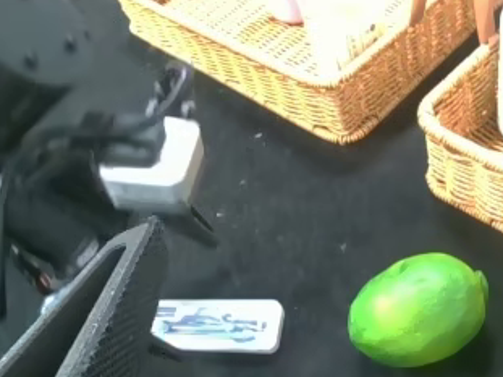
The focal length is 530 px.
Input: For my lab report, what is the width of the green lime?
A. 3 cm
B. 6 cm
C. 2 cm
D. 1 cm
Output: B
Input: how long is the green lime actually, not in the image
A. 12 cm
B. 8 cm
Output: B
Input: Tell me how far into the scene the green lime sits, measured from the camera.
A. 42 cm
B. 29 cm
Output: B
